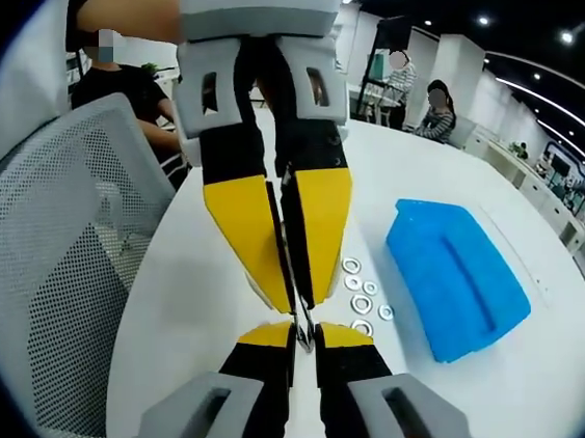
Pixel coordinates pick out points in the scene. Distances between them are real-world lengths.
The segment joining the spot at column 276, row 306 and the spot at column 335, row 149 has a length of 2.3 inches.
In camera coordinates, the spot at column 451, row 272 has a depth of 8.0 inches.
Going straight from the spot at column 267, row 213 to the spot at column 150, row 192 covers 9.6 inches.
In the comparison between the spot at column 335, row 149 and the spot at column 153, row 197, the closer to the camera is the spot at column 335, row 149.
